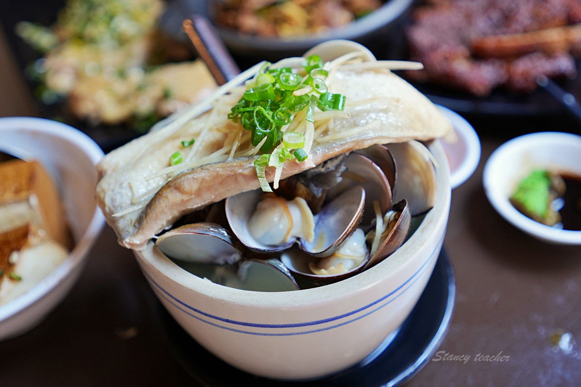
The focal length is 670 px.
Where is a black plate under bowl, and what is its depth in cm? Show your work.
Location: (362, 374)
Edge pixels: (185, 369), (448, 325)
Size in pixels = sqrt((448 - 185)^2 + (369 - 325)^2) = 267 px
Physical size: about 11.3 cm
Depth = focal length * physical size / size in pixels = 670 * 11.3 / 267 = 28.4 cm
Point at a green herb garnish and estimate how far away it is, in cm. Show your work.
Location: (282, 107)
Edge pixels: (254, 165), (319, 57)
Size in pixels = sqrt((319 - 254)^2 + (165 - 57)^2) = 126 px
Physical size: about 4.7 cm
Depth = focal length * physical size / size in pixels = 670 * 4.7 / 126 = 25.0 cm
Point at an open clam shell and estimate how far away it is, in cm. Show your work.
Location: (323, 221)
Edge pixels: (229, 223), (359, 221)
Size in pixels = sqrt((359 - 229)^2 + (223 - 221)^2) = 130 px
Physical size: about 5.1 cm
Depth = focal length * physical size / size in pixels = 670 * 5.1 / 130 = 26.3 cm
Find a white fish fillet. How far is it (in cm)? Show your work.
Location: (236, 176)
Edge pixels: (99, 203), (427, 101)
Size in pixels = sqrt((427 - 99)^2 + (203 - 101)^2) = 343 px
Physical size: about 13.0 cm
Depth = focal length * physical size / size in pixels = 670 * 13.0 / 343 = 25.4 cm
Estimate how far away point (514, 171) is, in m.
0.382
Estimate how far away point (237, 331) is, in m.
0.243
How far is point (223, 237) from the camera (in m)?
0.249
